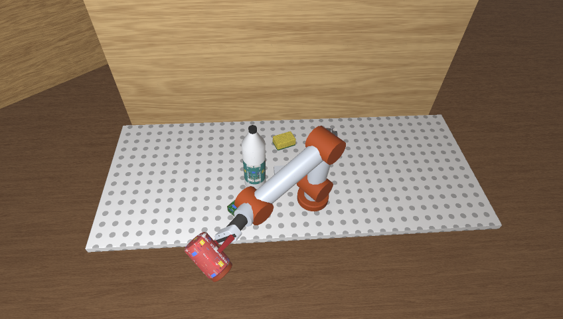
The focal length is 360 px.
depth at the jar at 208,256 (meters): 1.07
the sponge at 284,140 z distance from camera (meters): 1.62
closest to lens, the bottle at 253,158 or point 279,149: bottle at 253,158
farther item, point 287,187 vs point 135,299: point 135,299
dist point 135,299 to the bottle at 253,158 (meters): 1.27
